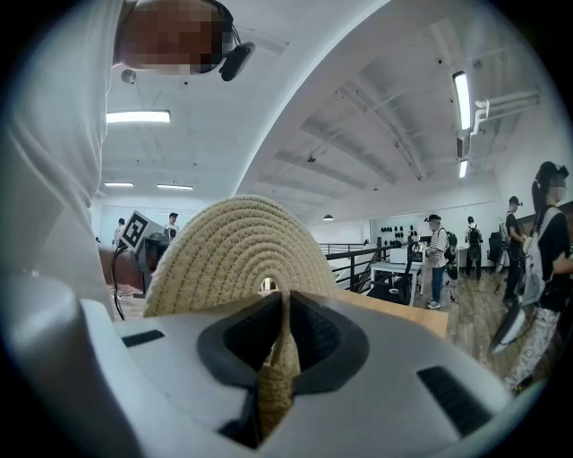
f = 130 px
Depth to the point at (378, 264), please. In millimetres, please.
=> Estimated at 2151 mm.
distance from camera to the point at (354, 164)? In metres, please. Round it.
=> Depth: 3.95 m.
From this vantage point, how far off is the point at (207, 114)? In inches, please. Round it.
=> 80 in or so.
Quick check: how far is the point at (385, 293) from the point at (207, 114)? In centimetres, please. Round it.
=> Straight line: 436 cm.
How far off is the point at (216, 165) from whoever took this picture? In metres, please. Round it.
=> 3.93 m, roughly.
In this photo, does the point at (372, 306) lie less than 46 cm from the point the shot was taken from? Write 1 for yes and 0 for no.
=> 0
